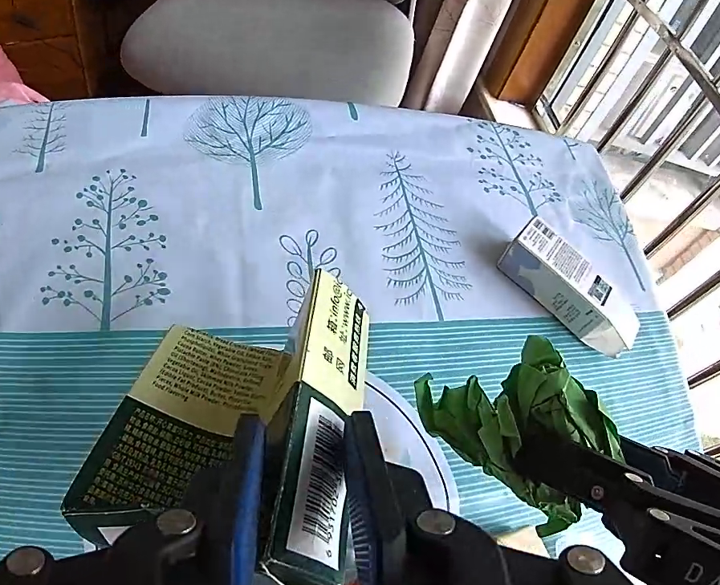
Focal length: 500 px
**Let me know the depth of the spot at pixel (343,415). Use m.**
0.124 meters

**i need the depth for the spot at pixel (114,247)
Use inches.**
11.3 inches

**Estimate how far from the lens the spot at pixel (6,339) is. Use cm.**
23.9 centimeters

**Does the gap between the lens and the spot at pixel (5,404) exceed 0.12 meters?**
Yes

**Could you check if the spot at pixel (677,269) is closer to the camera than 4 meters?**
Yes

